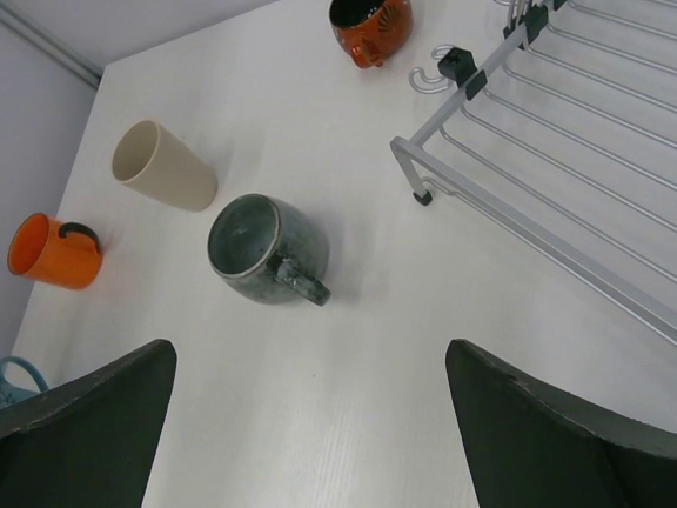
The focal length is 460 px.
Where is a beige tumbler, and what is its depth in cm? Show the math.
Pixel: (152, 161)
Opposite edges: (121, 138), (207, 205)
Size in the image = √((207 − 121)² + (205 − 138)²) = 109 px
Real size ≈ 12.1 cm
Distance = focal length × real size / size in the image = 460 × 12.1 / 109 = 51.1 cm
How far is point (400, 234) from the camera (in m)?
0.423
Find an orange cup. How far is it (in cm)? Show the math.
Pixel: (58, 253)
Opposite edges: (13, 240), (100, 263)
Size in the image = √((100 − 13)² + (263 − 240)²) = 90 px
Real size ≈ 11.7 cm
Distance = focal length × real size / size in the image = 460 × 11.7 / 90 = 59.8 cm
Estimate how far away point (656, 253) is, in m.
0.317
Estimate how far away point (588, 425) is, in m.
0.081
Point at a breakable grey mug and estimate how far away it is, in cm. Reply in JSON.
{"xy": [272, 267], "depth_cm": 38.9}
